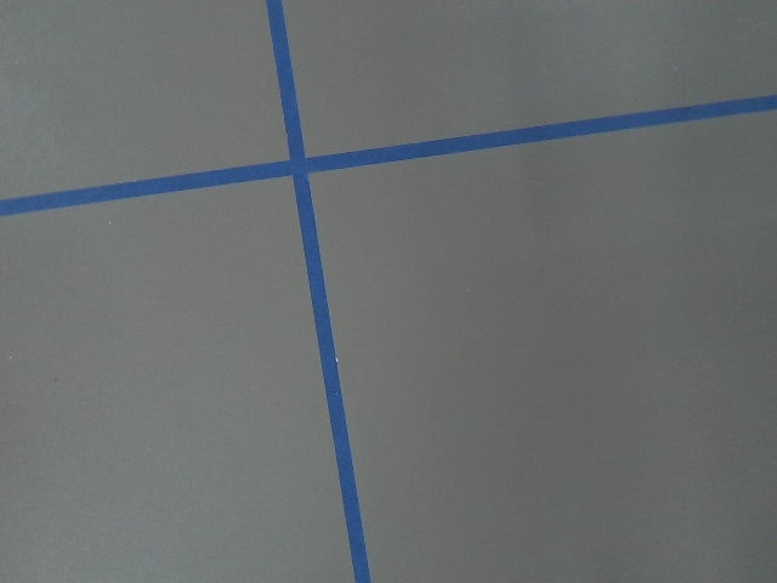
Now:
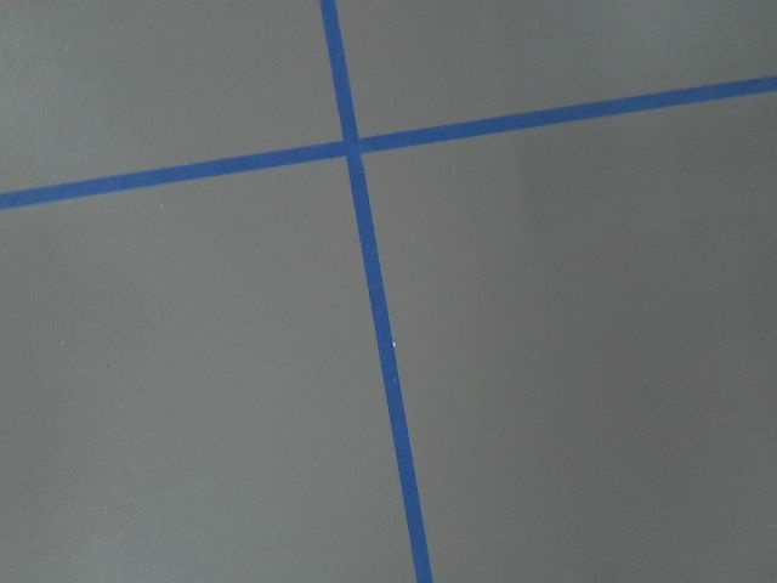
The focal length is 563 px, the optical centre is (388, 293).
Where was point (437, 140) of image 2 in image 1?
[382, 161]
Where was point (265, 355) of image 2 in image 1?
[211, 368]
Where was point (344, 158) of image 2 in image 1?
[290, 177]
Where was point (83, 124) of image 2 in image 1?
[32, 139]
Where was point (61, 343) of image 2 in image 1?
[9, 355]
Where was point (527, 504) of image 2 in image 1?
[463, 514]
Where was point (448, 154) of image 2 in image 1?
[392, 176]
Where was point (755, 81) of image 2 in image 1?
[689, 111]
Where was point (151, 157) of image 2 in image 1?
[99, 173]
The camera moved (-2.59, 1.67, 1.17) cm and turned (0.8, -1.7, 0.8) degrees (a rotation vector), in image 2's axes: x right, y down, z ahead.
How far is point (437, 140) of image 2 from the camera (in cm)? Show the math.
In image 1: (382, 161)
Lens distortion: small
Corrected for the turn = (382, 161) rotated by (-0.8, 1.7, -0.8) degrees = (397, 169)
Shift in x = 397 - 437 = -40 px
Pixels from centre = 397 - 388 = 9 px
Depth = (focal length × move right - pixels from centre × move ahead) / shift = (563 × (-2.59) - 9 × 1.17) / (-40) = (-1458.17 - 10.53) / (-40) = -1468.7 / (-40) = 36.7 cm
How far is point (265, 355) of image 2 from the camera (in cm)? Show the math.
In image 1: (211, 368)
Lens distortion: small
Corrected for the turn = (211, 368) rotated by (-0.8, 1.7, -0.8) degrees = (230, 378)
Shift in x = 230 - 265 = -35 px
Pixels from centre = 230 - 388 = -158 px
Depth = (focal length × move right - pixels from centre × move ahead) / shift = (563 × (-2.59) - (-158) × 1.17) / (-35) = (-1458.17 - (-184.86)) / (-35) = -1273.31 / (-35) = 36.4 cm
